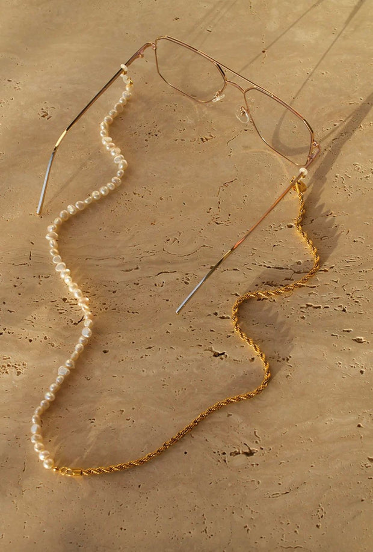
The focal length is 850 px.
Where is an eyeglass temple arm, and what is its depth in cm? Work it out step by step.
Position in the image: (78, 116)
Endpoints: (36, 213), (147, 42)
Size in pixels = √((147 - 36)² + (213 - 42)²) = 204 px
Physical size ≈ 14.8 cm
Distance from the camera = focal length × physical size / size in pixels = 850 × 14.8 / 204 = 61.7 cm
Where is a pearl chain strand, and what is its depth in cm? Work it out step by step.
Position in the image: (67, 272)
Endpoints: (43, 465), (121, 65)
Size in pixels = √((121 - 43)² + (465 - 65)²) = 408 px
Physical size ≈ 26.7 cm
Distance from the camera = focal length × physical size / size in pixels = 850 × 26.7 / 408 = 55.6 cm
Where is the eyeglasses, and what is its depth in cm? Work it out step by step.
Position in the image: (212, 89)
Endpoints: (126, 65), (316, 156)
Size in pixels = √((316 - 126)² + (156 - 65)²) = 211 px
Physical size ≈ 15.2 cm
Distance from the camera = focal length × physical size / size in pixels = 850 × 15.2 / 211 = 61.2 cm
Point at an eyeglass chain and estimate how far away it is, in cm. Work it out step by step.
Position in the image: (88, 314)
Endpoints: (106, 471), (124, 68)
Size in pixels = √((124 - 106)² + (471 - 68)²) = 403 px
Physical size ≈ 25.7 cm
Distance from the camera = focal length × physical size / size in pixels = 850 × 25.7 / 403 = 54.2 cm
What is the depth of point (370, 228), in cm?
55.9
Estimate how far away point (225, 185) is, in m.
0.582
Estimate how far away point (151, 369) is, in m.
0.526
